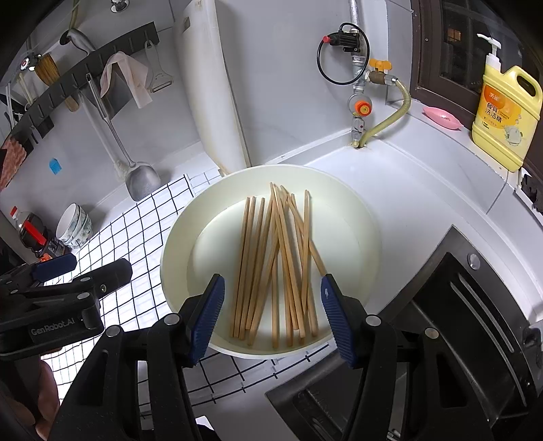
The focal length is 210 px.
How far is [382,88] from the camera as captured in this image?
336 mm

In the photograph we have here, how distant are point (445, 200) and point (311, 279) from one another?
35.6cm

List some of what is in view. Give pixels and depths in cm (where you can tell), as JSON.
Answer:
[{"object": "black stove", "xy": [457, 322]}, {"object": "round cream basin", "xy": [179, 237], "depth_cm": 30.3}]

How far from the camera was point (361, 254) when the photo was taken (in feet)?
0.910

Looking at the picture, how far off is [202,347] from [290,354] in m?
0.124

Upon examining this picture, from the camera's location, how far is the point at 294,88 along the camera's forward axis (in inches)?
12.79

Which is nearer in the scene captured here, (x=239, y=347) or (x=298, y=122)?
(x=239, y=347)

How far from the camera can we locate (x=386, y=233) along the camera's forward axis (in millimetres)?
325

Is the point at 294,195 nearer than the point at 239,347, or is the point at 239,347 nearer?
the point at 239,347

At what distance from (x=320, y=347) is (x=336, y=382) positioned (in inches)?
2.15

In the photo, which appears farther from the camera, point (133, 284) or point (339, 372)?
point (133, 284)

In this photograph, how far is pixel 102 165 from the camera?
41.5 centimetres

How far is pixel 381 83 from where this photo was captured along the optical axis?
0.292 metres

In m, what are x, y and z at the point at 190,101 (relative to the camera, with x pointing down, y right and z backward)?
(-0.333, -0.209, -0.428)

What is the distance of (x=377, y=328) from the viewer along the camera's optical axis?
0.068m

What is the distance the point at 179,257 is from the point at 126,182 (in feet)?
1.036

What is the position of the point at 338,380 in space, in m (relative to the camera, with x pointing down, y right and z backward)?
(0.189, 0.084, -0.206)

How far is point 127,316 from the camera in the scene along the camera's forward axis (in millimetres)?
292
